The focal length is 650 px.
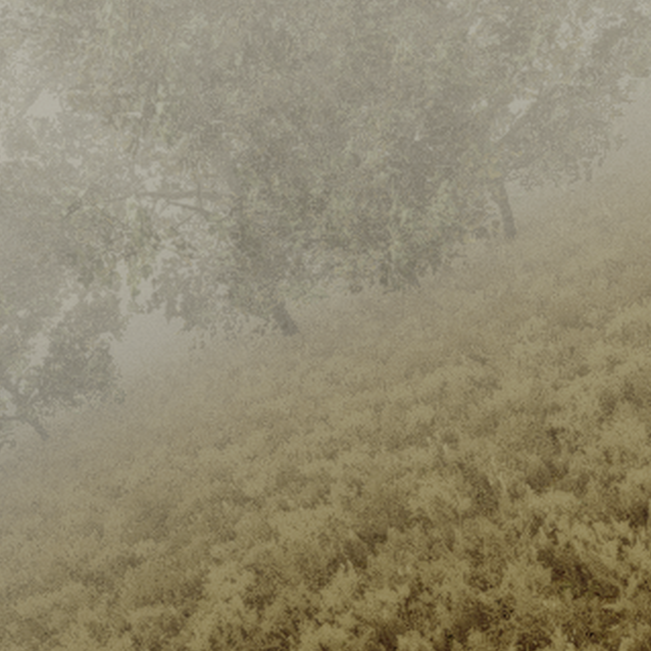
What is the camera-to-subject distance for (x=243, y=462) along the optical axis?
36.1ft

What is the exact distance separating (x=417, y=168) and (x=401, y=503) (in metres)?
10.9

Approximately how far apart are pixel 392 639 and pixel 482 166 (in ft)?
41.9

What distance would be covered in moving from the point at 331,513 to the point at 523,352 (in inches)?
162

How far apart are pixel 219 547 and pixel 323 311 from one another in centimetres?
1428

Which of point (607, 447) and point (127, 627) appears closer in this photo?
point (607, 447)

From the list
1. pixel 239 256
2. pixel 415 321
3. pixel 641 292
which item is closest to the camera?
pixel 641 292

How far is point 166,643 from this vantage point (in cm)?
676

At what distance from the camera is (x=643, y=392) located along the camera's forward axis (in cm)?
678

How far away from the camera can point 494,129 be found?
2124 cm

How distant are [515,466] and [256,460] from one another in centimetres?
491

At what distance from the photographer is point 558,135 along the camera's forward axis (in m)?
19.3

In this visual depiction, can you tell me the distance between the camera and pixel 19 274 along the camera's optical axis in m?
20.7

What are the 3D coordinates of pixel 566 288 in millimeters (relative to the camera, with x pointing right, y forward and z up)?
(4109, 11437, 539)

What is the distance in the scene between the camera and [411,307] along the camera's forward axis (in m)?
16.3

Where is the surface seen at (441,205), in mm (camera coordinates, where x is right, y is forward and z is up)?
(2631, 15436, 2586)

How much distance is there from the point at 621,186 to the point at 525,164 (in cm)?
259

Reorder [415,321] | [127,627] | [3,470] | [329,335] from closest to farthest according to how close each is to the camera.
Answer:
[127,627] → [415,321] → [329,335] → [3,470]

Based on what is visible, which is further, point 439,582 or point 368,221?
point 368,221

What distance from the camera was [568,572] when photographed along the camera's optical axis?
4997 millimetres

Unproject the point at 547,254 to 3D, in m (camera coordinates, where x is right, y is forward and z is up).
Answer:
(5.03, 15.28, 1.49)

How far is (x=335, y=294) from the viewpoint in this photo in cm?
2445

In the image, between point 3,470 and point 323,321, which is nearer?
point 323,321
